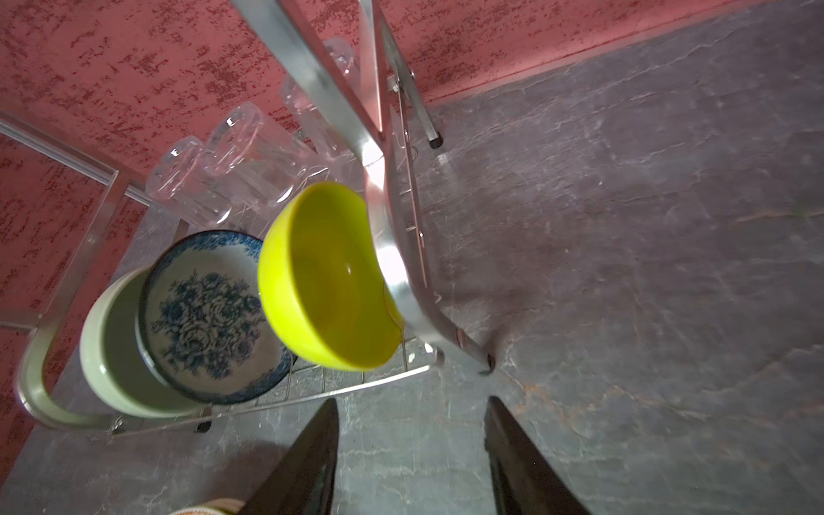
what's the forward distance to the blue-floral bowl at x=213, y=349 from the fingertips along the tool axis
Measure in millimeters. 109 mm
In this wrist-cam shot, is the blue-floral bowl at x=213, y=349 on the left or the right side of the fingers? left
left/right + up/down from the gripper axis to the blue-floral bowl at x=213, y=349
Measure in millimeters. left: 149 mm, then down: 78 mm
